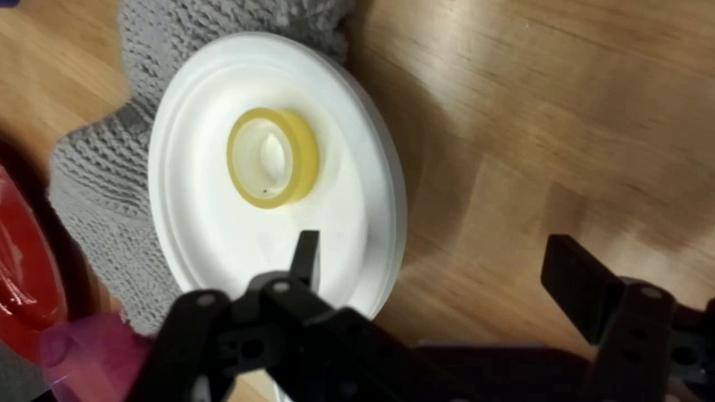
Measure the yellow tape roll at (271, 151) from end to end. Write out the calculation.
Physical size ≈ 4.3 cm
Opposite edges: (266, 108), (279, 205)
Apparent size = sqrt((279 - 266)^2 + (205 - 108)^2) = 98 px
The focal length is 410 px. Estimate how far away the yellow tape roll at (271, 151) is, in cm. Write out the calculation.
Depth = focal length * physical size / apparent size = 410 * 4.3 / 98 = 18.0 cm
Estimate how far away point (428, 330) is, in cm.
21.9
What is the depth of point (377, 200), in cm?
16.0
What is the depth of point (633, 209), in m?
0.157
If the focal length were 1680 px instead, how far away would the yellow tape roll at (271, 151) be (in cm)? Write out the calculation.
Depth = focal length * physical size / apparent size = 1680 * 4.3 / 98 = 73.7 cm
